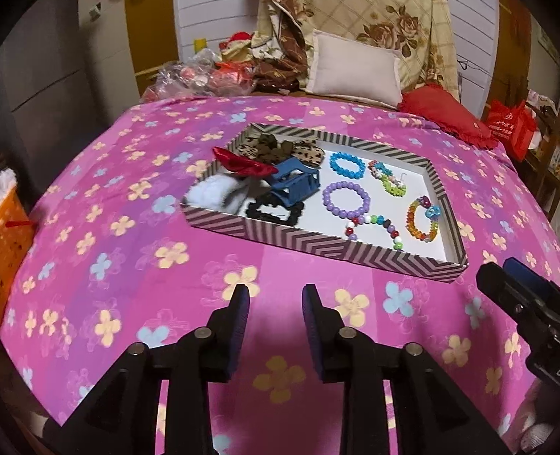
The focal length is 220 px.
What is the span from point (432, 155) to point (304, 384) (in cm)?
51.2

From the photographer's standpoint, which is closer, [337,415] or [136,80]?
[337,415]

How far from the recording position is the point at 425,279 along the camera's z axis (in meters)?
0.209

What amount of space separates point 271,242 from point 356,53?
96.5cm

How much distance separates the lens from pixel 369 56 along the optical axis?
70.2 centimetres

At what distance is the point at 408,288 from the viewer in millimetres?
202

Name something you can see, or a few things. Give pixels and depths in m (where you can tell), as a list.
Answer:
- striped tray (324, 244): 0.212 m
- orange basket (4, 240)

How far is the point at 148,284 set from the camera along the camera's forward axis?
205mm

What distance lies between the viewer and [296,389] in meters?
0.145

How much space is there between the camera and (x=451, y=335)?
16.1 cm

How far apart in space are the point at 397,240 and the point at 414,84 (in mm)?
975

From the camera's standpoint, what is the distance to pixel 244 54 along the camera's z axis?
0.762 m

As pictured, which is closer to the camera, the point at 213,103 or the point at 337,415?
the point at 337,415

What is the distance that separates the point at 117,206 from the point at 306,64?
874mm

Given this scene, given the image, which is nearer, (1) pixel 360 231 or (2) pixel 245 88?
(1) pixel 360 231

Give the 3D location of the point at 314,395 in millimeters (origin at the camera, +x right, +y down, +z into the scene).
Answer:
(29, 134, 141)

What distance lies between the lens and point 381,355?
0.067 meters

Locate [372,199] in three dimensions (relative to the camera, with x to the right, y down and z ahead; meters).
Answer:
(0.128, -0.039, 0.289)
